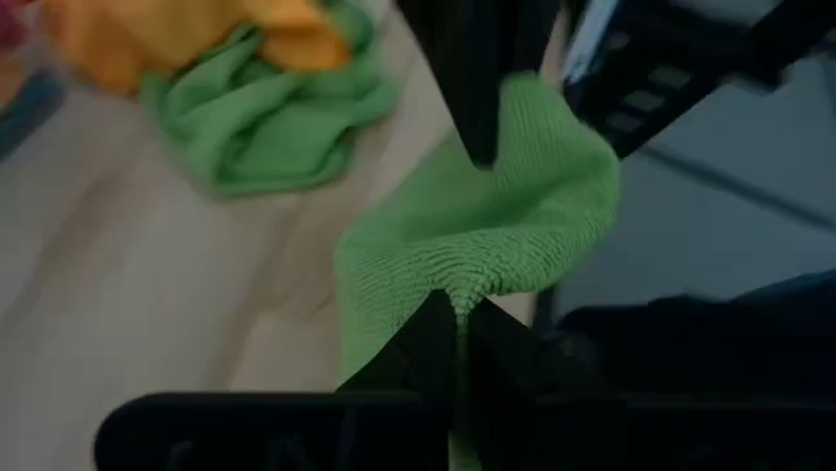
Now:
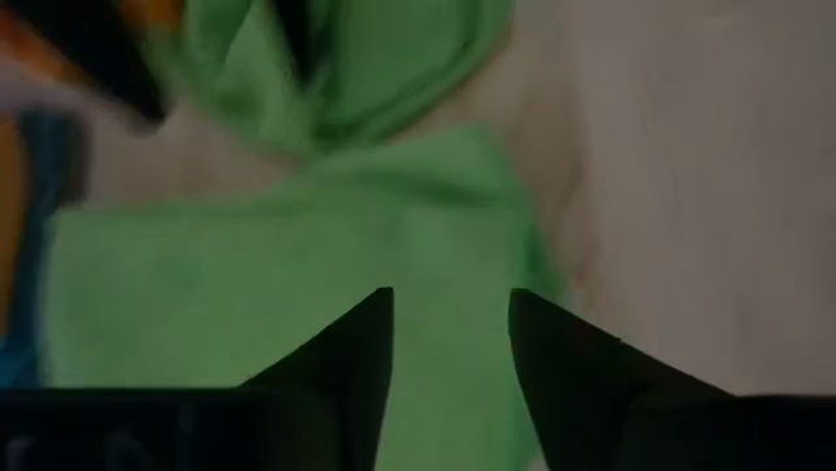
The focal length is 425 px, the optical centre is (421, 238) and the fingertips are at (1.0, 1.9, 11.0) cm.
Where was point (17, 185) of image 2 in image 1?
[15, 95]
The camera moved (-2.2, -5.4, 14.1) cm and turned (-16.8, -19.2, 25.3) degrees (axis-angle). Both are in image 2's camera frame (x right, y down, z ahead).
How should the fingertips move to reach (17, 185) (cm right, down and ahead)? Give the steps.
Match in image 1: (15, 95)
Lens distortion: small
Without the rotation = (15, 95) rotated by (16.8, 19.2, -25.3) degrees = (166, 136)
Disparity in x = 166 - 17 = 149 px
Pixels from centre = 166 - 421 = -255 px
Depth = (focal length * move right - pixels from centre * move ahead) / disparity = (425 * (-2.2) - (-255) * 14.1) / 149 = (-935 - (-3595.5)) / 149 = 2660.5 / 149 = 17.9 cm
Right of the camera ~ -17.3 cm
Down from the camera ~ -2.3 cm
From the fingertips = (right, down, depth) - fingertips = (-17.3, -2.3, 17.9) - (1.0, 1.9, 11.0) = (-18.3, -4.2, 6.9) cm
Between the fingers? no
